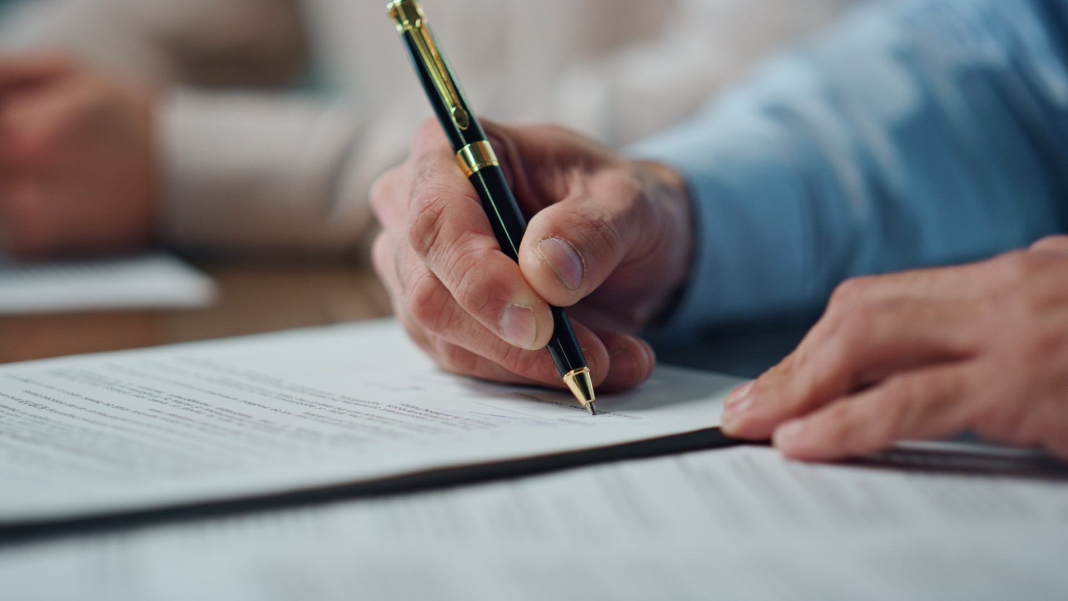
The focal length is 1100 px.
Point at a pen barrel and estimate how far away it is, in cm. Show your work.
Position in the image: (509, 246)
Edge pixels: (481, 169), (575, 368)
Span in the image = sqrt((575 - 481)^2 + (368 - 169)^2) = 220 px
Physical span: about 6.3 cm
Distance from the camera = focal length * physical span / span in the image = 1100 * 6.3 / 220 = 31.5 cm
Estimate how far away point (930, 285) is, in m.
0.28
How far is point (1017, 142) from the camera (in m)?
0.44
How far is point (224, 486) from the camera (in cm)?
24.4
